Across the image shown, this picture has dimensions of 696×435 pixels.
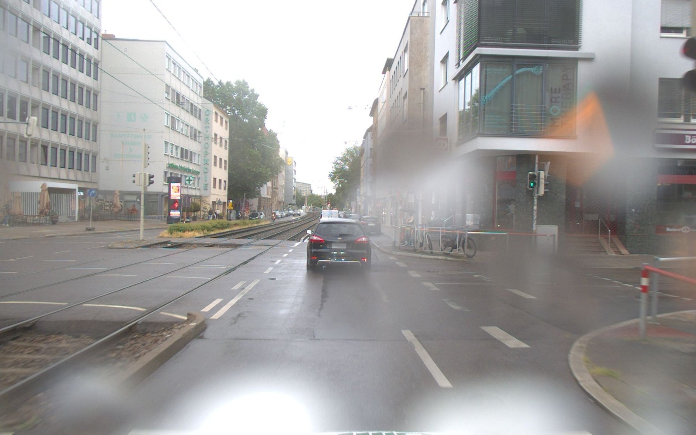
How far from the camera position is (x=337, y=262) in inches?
603

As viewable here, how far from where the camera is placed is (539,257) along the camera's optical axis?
2162 centimetres

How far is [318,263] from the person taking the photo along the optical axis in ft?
50.3

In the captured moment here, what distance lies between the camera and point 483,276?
53.0 ft

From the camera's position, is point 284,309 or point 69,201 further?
point 69,201

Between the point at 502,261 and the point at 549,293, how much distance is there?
28.3 ft

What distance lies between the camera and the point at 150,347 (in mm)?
7264

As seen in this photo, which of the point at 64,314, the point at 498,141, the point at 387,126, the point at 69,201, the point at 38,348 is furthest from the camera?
the point at 387,126

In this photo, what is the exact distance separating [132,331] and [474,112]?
18.1m

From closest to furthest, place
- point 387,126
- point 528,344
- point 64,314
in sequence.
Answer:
point 528,344
point 64,314
point 387,126

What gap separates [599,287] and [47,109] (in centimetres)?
5492

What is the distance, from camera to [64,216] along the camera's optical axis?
54934 millimetres

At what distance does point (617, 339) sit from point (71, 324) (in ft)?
24.4

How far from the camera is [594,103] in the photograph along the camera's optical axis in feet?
73.0

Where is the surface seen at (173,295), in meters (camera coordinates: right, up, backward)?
(-3.35, -1.43, -11.35)

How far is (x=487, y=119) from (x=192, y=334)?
17.4 m

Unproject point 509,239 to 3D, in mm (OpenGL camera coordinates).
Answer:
(6469, -820, -23564)

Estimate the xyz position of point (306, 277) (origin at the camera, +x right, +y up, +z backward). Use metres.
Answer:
(-1.03, -1.42, -14.69)

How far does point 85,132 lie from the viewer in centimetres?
6362

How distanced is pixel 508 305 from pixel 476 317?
1.67m

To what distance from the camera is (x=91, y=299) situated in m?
10.7

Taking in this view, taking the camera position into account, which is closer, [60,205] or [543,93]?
[543,93]

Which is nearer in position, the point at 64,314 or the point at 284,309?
the point at 64,314
